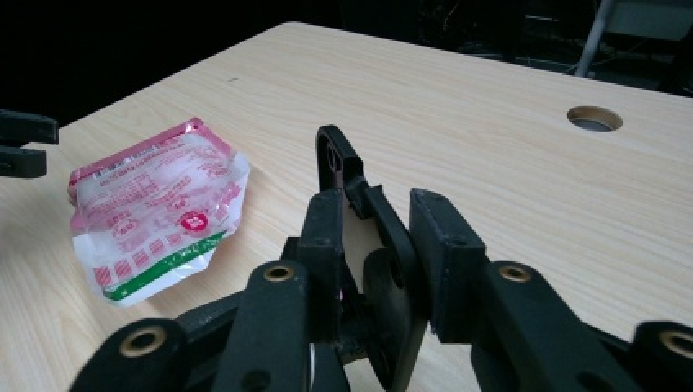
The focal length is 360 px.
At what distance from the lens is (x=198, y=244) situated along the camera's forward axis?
0.831ft

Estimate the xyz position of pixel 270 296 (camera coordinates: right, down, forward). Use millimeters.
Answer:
(-14, 18, 65)

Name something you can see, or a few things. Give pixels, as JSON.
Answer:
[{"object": "flat black handle", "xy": [347, 185]}]

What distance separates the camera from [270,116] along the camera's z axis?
432 millimetres

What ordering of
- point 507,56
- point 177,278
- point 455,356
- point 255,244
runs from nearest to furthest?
1. point 455,356
2. point 177,278
3. point 255,244
4. point 507,56

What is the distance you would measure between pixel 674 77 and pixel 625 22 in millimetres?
633

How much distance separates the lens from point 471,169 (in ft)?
1.077

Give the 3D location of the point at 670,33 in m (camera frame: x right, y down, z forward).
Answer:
(1.098, -0.551, 1.191)

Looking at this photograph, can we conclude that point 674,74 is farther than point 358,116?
Yes

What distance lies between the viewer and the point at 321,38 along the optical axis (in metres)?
0.594

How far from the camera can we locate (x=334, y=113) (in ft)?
1.379

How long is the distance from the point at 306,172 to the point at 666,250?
0.289 metres

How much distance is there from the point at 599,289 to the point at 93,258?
1.162 ft

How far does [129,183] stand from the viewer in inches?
12.67

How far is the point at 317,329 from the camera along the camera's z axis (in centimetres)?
8.1

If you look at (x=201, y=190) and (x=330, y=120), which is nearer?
(x=201, y=190)

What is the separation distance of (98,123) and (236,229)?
1.029 ft

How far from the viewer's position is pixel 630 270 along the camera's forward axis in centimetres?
24.0
